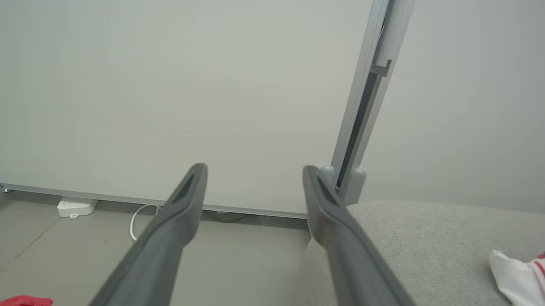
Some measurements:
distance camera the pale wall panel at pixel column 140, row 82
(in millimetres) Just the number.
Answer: 520
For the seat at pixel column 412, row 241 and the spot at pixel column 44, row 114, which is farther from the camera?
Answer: spot at pixel column 44, row 114
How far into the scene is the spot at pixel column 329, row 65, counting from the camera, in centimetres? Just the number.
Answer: 51.4
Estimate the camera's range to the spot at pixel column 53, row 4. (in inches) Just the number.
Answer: 17.5
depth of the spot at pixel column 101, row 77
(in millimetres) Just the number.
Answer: 512
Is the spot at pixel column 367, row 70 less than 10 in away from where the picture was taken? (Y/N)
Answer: N
